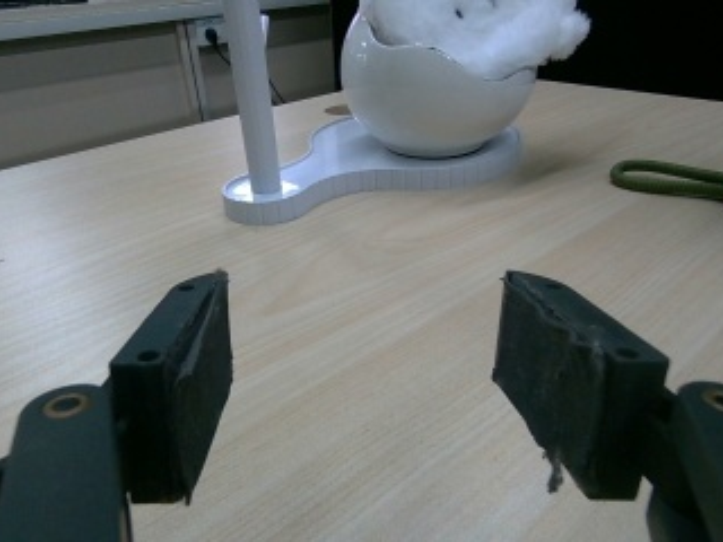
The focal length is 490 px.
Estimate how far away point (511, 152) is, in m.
0.35
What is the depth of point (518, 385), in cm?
9.3
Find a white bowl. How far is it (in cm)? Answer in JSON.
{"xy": [432, 109], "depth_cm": 30.4}
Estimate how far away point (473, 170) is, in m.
0.34
